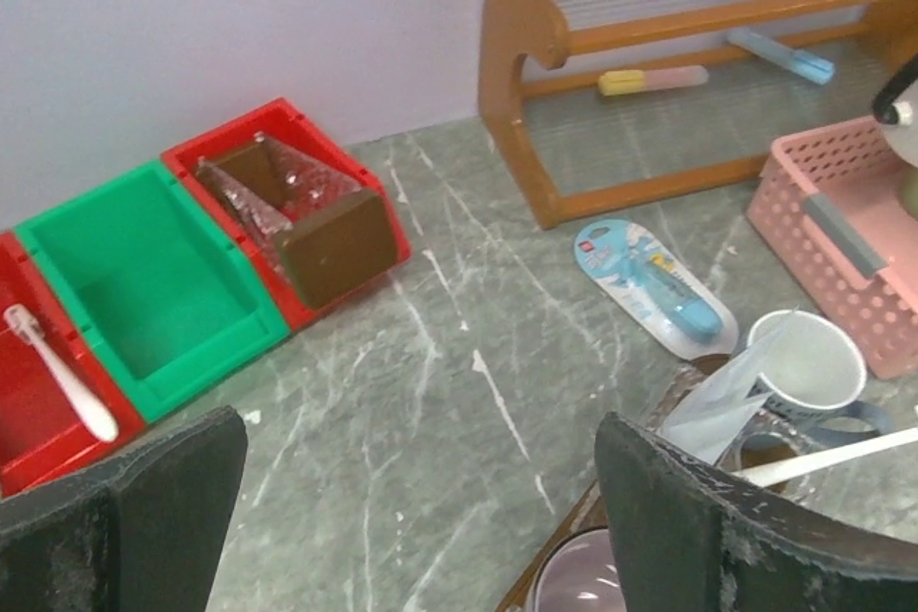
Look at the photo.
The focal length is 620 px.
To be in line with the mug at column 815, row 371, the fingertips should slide 0.24 m right.
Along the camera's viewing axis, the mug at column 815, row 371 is 0.39 m out.
